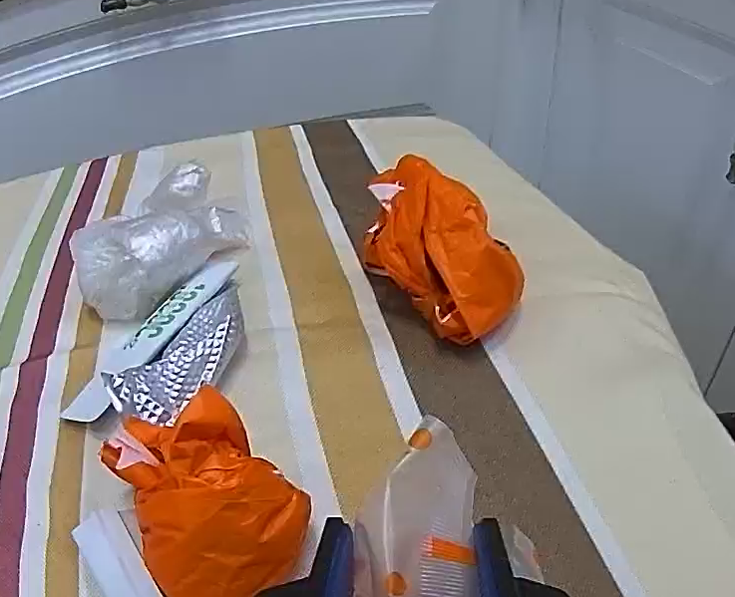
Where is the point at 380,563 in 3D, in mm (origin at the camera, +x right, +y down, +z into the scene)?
(2, 51, 110)

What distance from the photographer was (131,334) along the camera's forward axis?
22.7cm

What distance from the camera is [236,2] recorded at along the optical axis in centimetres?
57.5

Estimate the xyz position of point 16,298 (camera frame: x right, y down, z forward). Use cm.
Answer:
(-16.4, -0.5, 25.5)

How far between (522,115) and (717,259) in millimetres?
336

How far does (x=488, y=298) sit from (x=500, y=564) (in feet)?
0.37

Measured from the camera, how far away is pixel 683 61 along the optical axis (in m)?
0.49

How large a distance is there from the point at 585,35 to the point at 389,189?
1.680ft

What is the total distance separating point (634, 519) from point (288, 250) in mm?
180

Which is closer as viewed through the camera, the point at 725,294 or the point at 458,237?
the point at 458,237

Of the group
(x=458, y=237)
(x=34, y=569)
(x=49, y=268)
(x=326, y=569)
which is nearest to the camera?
(x=326, y=569)

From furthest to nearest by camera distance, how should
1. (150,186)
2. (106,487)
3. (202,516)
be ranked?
(150,186) > (106,487) > (202,516)

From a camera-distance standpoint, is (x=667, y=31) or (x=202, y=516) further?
(x=667, y=31)

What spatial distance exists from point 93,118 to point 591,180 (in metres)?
0.55

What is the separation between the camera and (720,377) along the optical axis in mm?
548

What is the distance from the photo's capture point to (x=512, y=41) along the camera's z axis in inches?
28.08

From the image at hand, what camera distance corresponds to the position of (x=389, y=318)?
0.744 feet

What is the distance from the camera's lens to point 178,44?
1.886 feet

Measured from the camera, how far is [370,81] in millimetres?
685

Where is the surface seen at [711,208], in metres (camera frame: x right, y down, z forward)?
(0.319, -0.094, 0.510)

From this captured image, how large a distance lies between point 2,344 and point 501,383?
7.95 inches

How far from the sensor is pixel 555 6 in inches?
25.32
